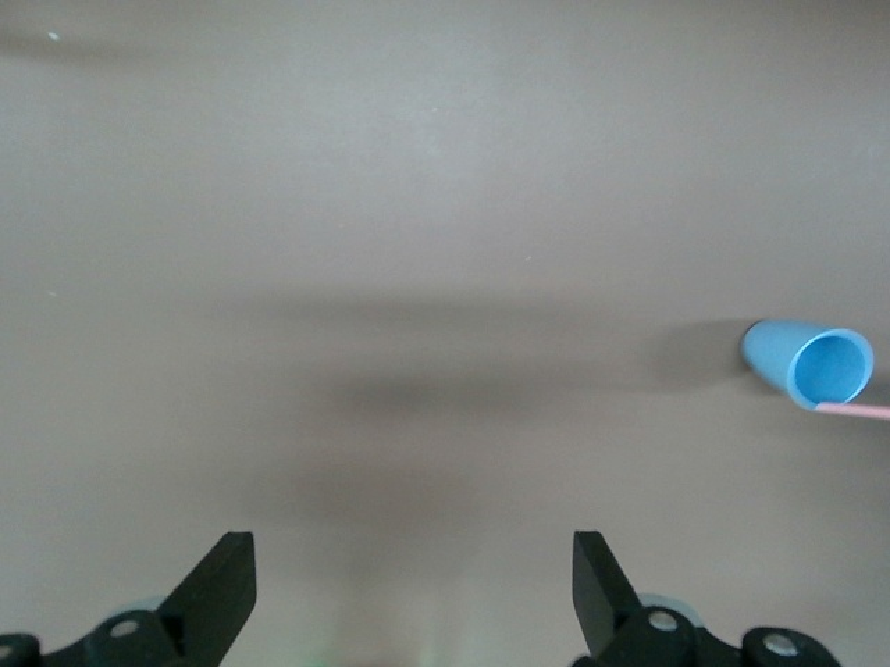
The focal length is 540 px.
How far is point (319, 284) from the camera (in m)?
0.562
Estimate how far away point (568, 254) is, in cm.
56.3
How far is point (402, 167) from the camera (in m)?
0.534
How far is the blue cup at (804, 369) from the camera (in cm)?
53.3
